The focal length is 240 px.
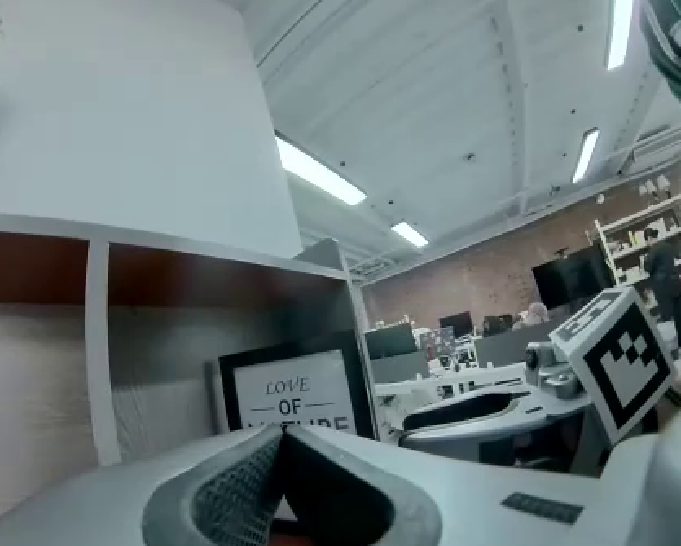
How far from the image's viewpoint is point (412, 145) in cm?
272.1

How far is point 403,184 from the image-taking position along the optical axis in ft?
10.94

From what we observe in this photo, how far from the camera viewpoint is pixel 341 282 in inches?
11.95

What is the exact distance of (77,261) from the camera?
0.345ft

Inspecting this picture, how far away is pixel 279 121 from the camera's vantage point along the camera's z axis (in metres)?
1.96

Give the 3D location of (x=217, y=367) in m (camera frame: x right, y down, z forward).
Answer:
(-0.144, 0.112, 0.254)

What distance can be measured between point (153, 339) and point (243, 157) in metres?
0.40

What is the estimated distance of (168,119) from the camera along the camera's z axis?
1.113ft

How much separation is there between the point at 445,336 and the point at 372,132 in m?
2.20

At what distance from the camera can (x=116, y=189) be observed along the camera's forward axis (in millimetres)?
231

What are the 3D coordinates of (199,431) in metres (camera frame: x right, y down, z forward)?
(-0.149, 0.174, 0.205)

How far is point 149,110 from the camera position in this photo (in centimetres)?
31.1

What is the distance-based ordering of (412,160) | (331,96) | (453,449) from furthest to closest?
(412,160)
(331,96)
(453,449)

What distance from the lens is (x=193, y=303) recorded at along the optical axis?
0.787 ft

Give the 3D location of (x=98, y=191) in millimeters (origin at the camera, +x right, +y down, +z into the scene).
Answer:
(-288, -116, 210)

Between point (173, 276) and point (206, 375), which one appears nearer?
point (173, 276)

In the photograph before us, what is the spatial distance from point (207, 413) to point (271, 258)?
19.2 cm

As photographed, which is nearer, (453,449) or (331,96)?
(453,449)

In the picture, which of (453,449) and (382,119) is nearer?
(453,449)

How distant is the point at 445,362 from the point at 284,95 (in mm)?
2760

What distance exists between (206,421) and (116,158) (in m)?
0.37

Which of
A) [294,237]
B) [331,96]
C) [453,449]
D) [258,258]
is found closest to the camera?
[453,449]

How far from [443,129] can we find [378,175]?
2.964 ft
